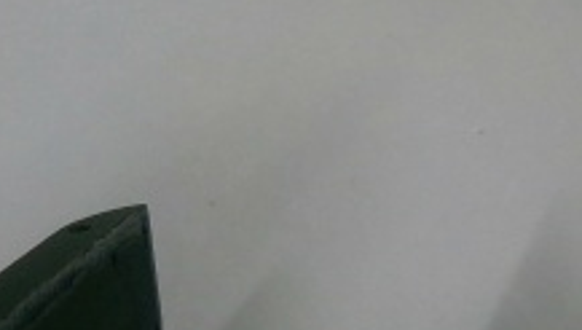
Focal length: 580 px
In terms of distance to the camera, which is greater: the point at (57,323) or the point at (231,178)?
the point at (231,178)
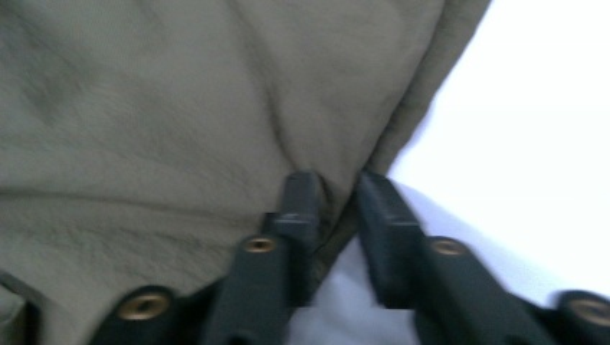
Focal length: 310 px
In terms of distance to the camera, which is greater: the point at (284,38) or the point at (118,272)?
the point at (284,38)
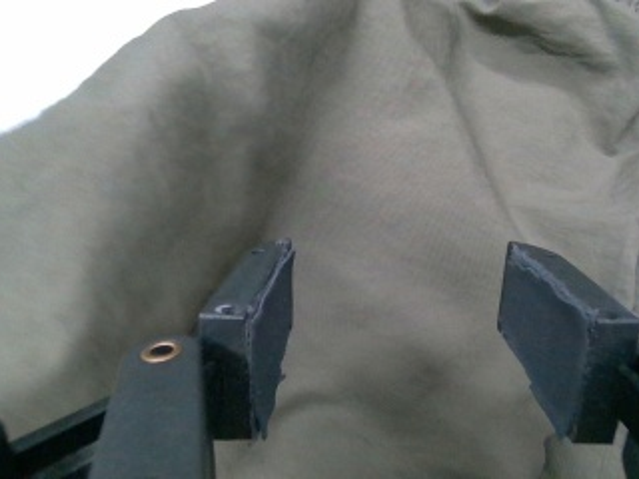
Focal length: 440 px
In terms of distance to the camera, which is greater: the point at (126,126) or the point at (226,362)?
the point at (126,126)
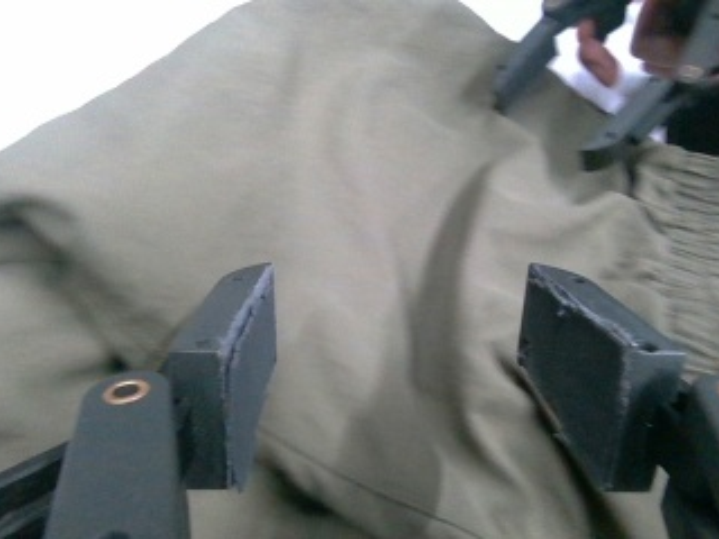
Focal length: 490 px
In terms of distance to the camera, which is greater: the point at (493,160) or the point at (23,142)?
the point at (493,160)
